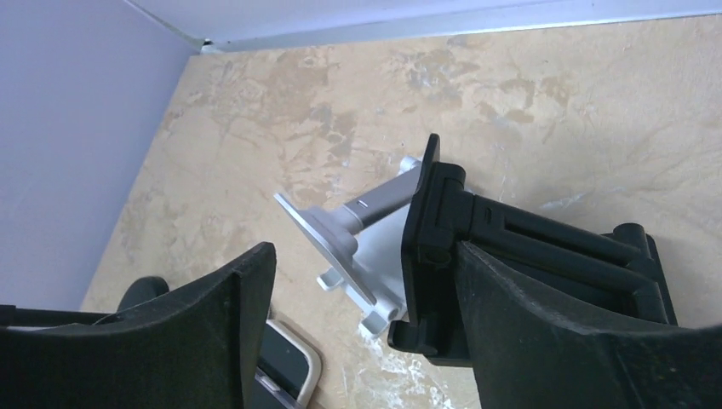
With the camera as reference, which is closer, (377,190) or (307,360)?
(377,190)

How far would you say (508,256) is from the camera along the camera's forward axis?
0.15 m

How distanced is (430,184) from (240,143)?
0.34 metres

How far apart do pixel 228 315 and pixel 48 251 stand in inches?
25.71

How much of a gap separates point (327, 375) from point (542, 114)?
23.4 centimetres

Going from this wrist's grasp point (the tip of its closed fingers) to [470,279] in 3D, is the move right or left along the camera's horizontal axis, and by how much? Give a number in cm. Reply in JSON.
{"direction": "right", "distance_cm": 3.6}

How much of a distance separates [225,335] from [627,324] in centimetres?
8.9

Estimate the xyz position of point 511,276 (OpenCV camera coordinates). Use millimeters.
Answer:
(40, 18, 103)

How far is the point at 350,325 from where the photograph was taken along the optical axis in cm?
27.4

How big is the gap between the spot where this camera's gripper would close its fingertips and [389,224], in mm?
127

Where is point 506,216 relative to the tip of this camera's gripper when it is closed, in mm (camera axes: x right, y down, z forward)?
(61, -13, 10)

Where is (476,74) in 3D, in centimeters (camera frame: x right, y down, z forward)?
(8.0, -10.1, 27.2)

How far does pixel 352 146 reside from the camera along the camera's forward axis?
326mm

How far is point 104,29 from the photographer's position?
1.817 ft

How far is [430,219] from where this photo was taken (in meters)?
0.15

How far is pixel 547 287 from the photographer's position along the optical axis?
0.315 ft

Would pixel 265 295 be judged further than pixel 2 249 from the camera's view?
No

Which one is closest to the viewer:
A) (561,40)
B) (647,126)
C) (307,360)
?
(647,126)

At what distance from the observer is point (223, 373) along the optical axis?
9.4cm

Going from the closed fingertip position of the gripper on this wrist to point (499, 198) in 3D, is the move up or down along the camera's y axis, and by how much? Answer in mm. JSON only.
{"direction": "up", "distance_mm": 23}

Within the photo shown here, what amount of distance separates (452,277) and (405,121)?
178mm

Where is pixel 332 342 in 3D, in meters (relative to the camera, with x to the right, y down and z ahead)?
(-0.027, 0.100, 0.278)

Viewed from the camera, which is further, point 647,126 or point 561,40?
point 561,40

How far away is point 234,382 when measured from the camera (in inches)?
3.99

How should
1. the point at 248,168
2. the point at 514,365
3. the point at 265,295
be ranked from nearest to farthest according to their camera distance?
the point at 514,365 → the point at 265,295 → the point at 248,168

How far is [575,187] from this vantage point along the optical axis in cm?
21.0

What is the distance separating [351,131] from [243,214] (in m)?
0.15
